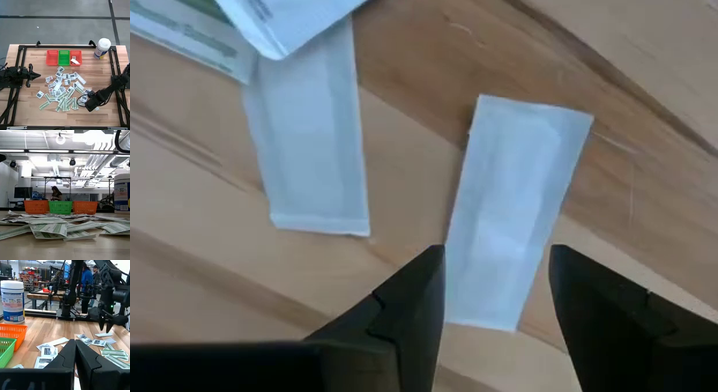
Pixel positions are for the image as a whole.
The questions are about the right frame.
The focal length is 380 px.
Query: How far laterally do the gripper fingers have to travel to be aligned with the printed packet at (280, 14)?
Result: Left by 61 mm
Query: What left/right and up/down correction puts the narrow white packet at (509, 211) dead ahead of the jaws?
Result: Right by 5 mm / up by 1 mm
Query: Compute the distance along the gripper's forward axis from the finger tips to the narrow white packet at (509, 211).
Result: ~33 mm
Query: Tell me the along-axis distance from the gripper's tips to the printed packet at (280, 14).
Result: ~16 mm
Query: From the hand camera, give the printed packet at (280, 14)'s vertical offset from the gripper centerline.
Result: Up by 66 mm
